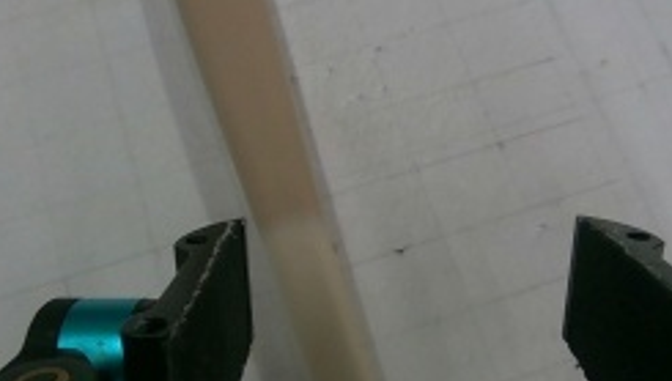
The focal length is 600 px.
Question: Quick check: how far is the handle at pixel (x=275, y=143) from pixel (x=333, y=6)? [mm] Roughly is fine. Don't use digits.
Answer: Forty-six millimetres.

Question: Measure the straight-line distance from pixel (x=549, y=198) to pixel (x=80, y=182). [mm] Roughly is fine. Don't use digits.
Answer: One hundred twenty-one millimetres.

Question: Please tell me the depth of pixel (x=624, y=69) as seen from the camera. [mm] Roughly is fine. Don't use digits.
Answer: One hundred sixty-five millimetres.

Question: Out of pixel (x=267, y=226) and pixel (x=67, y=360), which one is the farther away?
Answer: Pixel (x=267, y=226).

